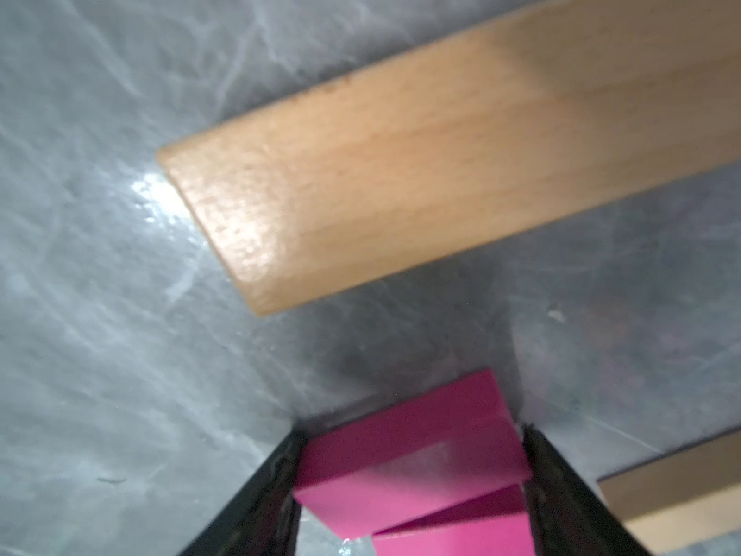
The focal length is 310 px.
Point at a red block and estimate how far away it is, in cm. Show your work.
Position in the image: (432, 452)
Edge pixels: (303, 505), (513, 421)
Size in the image = √((513 - 303)² + (505 - 421)²) = 226 px
Physical size ≈ 6.0 cm
Distance = focal length · physical size / size in the image = 310 · 6.0 / 226 = 8.2 cm
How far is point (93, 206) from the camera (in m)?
0.061
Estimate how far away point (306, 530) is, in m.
0.115
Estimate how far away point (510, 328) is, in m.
0.081
